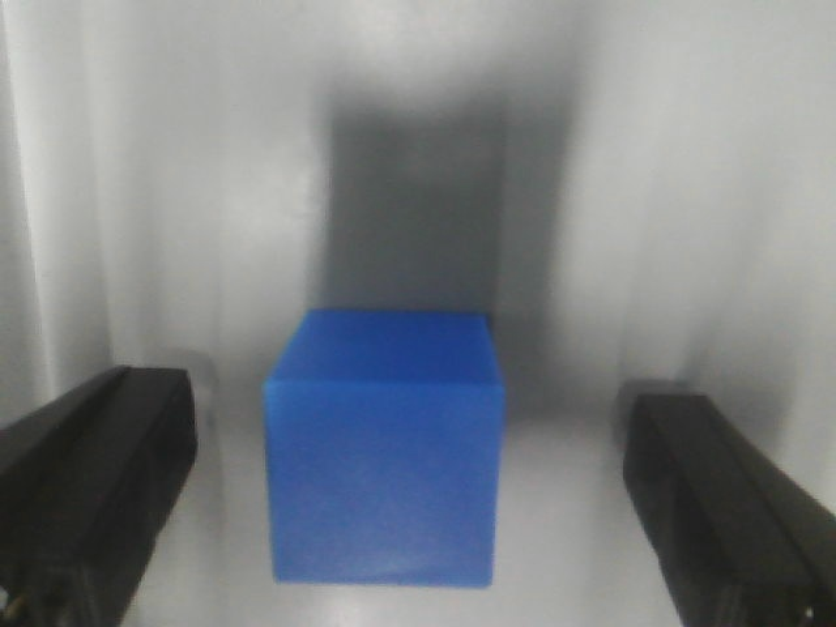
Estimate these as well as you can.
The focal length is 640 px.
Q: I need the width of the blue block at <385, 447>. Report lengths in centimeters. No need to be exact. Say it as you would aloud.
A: Three centimetres.
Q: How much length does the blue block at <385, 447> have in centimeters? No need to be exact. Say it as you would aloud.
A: Five centimetres.
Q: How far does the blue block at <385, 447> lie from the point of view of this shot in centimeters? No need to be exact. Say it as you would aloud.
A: Nine centimetres.
